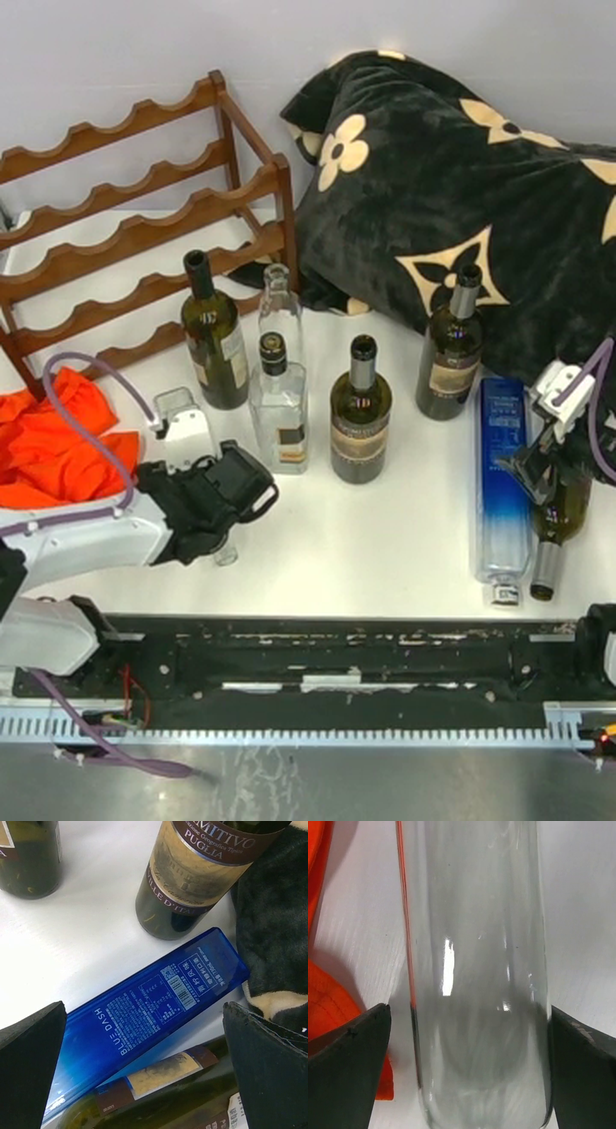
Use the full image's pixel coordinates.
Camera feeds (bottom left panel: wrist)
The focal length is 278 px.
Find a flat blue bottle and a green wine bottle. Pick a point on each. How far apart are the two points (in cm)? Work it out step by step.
Flat blue bottle: at (145, 1007), depth ≈ 22.9 cm
Green wine bottle: at (177, 1090), depth ≈ 20.9 cm
Difference across the image ≈ 6.6 cm
Depth difference = 22.9 − 20.9 = 2.0 cm
Total distance = √(difference across the image² + depth difference²) = √(6.6² + 2.0²) = 6.9 cm
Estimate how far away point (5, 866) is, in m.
0.236
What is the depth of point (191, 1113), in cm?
20.5
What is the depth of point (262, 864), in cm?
25.0
